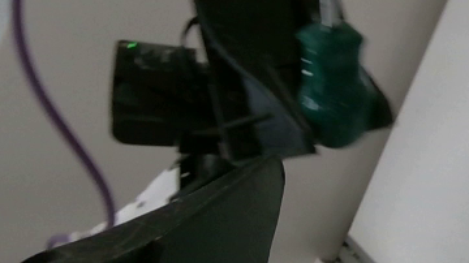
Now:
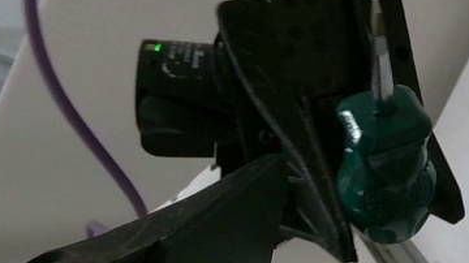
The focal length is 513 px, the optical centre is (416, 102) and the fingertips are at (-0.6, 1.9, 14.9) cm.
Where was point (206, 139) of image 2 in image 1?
[174, 125]
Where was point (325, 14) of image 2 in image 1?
[277, 5]
